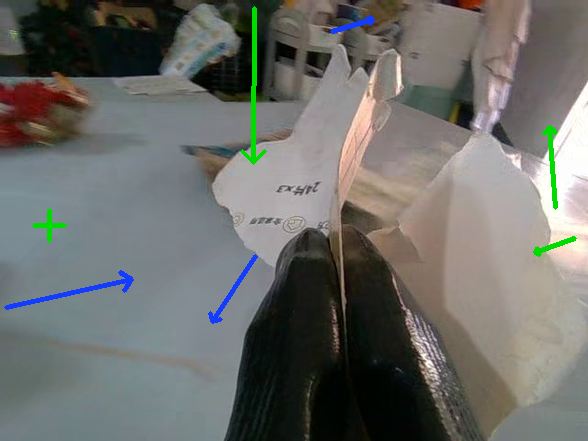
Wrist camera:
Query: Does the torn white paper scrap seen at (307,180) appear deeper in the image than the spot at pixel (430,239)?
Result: Yep
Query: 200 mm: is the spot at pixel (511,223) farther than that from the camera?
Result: Nope
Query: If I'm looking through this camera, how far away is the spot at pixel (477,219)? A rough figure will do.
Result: Roughly 104 mm
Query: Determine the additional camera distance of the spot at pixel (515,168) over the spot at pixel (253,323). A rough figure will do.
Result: Roughly 38 mm
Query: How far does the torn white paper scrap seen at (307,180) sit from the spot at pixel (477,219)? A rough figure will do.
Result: Roughly 55 mm
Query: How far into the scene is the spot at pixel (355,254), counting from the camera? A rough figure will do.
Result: Roughly 75 mm
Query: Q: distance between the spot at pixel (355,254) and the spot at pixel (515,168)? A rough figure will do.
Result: Roughly 62 mm
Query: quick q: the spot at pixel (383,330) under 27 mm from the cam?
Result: Nope
